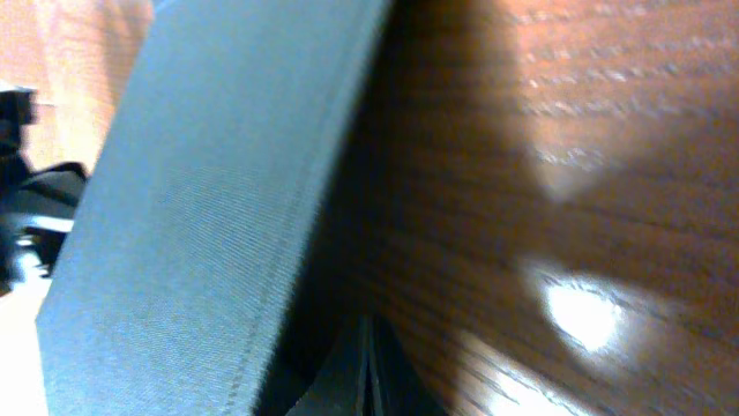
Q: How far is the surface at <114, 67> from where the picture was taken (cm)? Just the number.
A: 30.6
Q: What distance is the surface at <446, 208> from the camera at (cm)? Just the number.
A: 9.0
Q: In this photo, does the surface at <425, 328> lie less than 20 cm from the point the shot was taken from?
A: yes
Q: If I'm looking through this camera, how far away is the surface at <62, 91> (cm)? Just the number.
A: 58.8
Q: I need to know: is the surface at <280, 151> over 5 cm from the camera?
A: yes
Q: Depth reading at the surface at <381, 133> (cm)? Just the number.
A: 10.1
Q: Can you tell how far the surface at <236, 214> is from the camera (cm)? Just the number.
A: 8.6
